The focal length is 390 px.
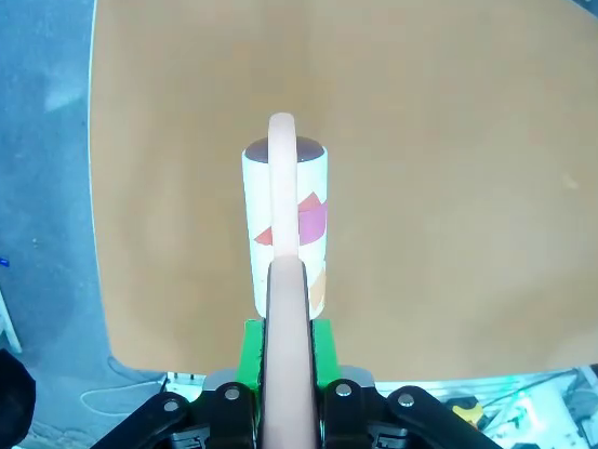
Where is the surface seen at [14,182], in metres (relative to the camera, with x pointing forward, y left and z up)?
(1.131, 1.007, 0.160)

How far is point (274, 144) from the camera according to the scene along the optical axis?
164 millimetres

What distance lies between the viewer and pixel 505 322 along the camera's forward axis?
0.547 m

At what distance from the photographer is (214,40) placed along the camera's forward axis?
320 millimetres

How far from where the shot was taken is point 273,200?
16.4 centimetres

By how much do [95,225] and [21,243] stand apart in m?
1.199

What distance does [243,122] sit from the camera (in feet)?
1.185

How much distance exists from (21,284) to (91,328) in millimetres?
364

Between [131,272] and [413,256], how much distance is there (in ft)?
1.105

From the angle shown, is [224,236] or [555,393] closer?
[224,236]

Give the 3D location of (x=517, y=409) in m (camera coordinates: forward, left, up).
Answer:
(0.822, -0.570, -0.469)

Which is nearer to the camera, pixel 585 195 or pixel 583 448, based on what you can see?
pixel 585 195

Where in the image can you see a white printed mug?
[307,216]

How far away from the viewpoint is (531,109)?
38.1 cm

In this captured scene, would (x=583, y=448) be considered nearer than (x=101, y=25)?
No

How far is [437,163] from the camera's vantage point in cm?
40.4

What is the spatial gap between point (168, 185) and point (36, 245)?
48.58 inches

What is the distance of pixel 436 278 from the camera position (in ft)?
1.581
